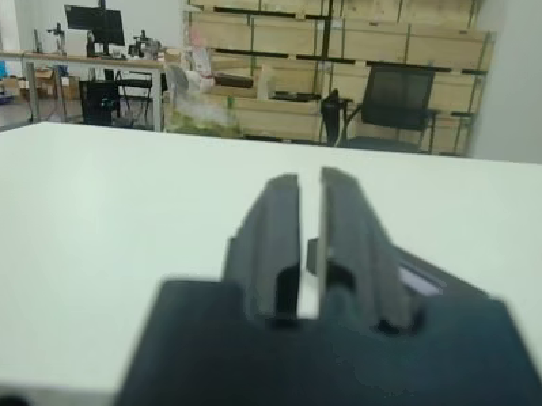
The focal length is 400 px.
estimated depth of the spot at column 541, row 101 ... 2.39 m
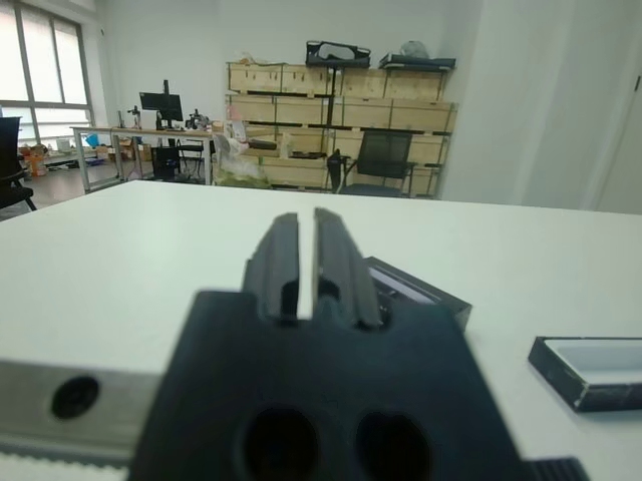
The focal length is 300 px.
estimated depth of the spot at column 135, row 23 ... 3.35 m
